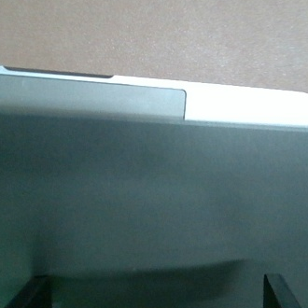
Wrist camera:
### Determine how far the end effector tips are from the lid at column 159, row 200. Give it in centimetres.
3.8

